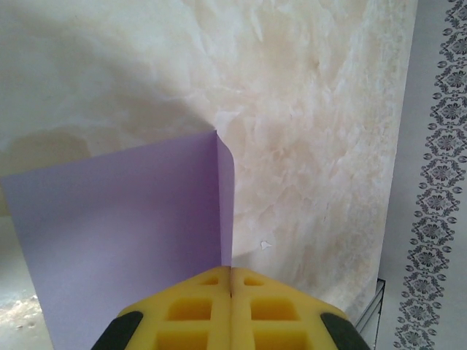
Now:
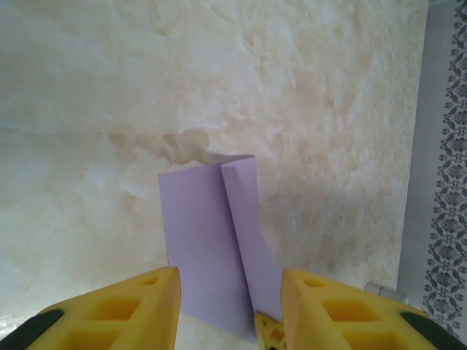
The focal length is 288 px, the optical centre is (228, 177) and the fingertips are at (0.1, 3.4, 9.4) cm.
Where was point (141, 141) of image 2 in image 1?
out of view
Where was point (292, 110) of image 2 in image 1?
[259, 79]
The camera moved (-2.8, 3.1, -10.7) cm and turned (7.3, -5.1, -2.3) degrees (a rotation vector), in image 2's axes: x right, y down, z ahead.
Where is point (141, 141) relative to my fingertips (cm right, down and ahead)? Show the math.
Match in image 1: out of view, so can't triangulate
Depth by eye ≈ 18.1 cm
Right of the camera = (x - centre x) * depth / focal length = (141 - 228) * 18.1 / 288 = -5.5 cm
Down from the camera = (y - centre y) * depth / focal length = (141 - 177) * 18.1 / 288 = -2.3 cm
Offset = (right, down, depth) - fingertips = (-5.5, -2.3, 18.1) - (0.1, 3.4, 9.4) = (-5.6, -5.7, 8.7) cm
Is that point where the fingertips would close? no
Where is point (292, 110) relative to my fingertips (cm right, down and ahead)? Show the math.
Match in image 1: (259, 79)
Lens distortion: small
Corrected for the turn = (259, 79) rotated by (-7.3, 5.1, 2.3) degrees = (287, 119)
Shift in y = 119 - 110 = 9 px, too small to triangulate
Depth by eye ≈ 29.2 cm
Right of the camera = (x - centre x) * depth / focal length = (292 - 228) * 29.2 / 288 = 6.5 cm
Down from the camera = (y - centre y) * depth / focal length = (110 - 177) * 29.2 / 288 = -6.8 cm
Offset = (right, down, depth) - fingertips = (6.5, -6.8, 29.2) - (0.1, 3.4, 9.4) = (6.4, -10.2, 19.8) cm
Is that point where the fingertips would close? no
